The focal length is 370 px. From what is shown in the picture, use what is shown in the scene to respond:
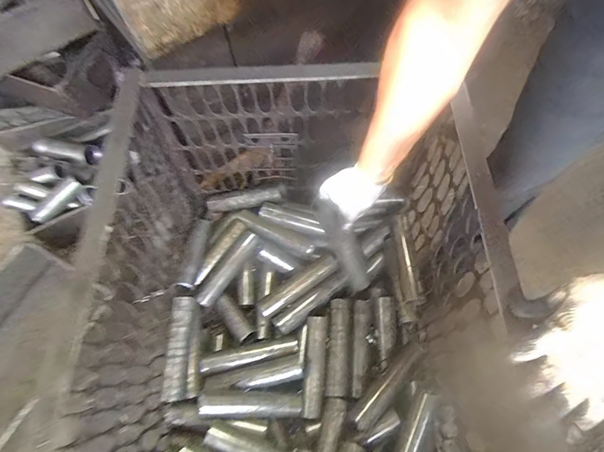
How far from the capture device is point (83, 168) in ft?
3.402

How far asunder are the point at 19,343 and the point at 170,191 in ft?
2.123

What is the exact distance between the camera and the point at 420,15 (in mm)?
360

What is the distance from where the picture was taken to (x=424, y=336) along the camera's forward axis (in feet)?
2.303

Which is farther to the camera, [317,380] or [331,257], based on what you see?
[331,257]

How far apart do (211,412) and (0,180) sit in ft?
3.686

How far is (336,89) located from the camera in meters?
0.597

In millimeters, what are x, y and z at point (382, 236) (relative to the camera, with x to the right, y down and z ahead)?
(181, 23, 822)

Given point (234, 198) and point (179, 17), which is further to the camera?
point (234, 198)

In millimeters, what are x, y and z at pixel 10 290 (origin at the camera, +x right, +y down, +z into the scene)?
(-752, 167, 947)

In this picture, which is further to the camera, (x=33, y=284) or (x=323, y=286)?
(x=33, y=284)

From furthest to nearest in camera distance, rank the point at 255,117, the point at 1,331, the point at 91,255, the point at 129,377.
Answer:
the point at 1,331
the point at 255,117
the point at 129,377
the point at 91,255

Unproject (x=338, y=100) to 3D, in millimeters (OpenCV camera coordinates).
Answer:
(61, -211, 618)

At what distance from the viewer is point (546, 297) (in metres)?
0.370

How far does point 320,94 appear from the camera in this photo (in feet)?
1.982

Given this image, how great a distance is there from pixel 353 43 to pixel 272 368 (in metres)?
0.677

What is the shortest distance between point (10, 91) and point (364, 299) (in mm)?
1055

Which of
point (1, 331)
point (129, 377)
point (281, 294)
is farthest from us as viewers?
point (1, 331)

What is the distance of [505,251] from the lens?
0.418 metres

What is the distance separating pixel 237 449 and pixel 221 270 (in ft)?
1.082

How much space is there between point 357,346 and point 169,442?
1.262 ft

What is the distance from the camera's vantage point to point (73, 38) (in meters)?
0.983

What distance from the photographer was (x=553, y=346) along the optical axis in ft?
1.121
